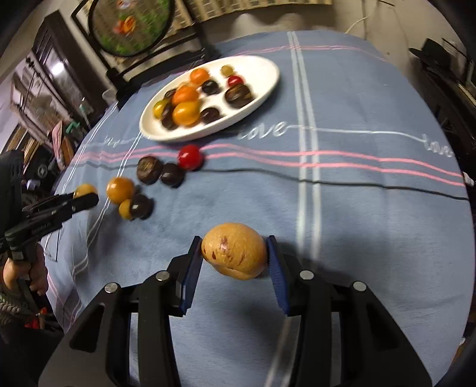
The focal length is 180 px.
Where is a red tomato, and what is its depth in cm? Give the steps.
Position in the image: (190, 157)
Opposite edges: (178, 154), (203, 160)
Apparent span = sqrt((203 - 178)^2 + (160 - 154)^2) = 26 px
Physical span: about 3.2 cm
Depth = focal length * physical span / apparent span = 180 * 3.2 / 26 = 22.2 cm
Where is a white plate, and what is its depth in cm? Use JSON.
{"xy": [260, 74], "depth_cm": 27.5}
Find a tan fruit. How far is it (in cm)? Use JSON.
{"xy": [233, 247], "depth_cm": 9.8}
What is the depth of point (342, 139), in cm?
16.9
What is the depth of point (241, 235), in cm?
10.4
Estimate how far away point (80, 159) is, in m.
0.396
